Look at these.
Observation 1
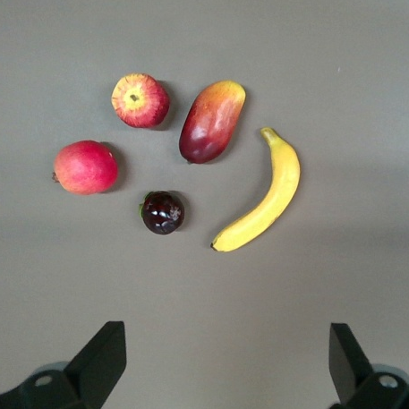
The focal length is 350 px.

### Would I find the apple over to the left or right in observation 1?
left

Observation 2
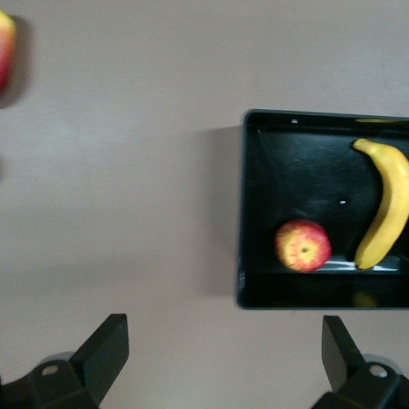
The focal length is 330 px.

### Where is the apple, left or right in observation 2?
right

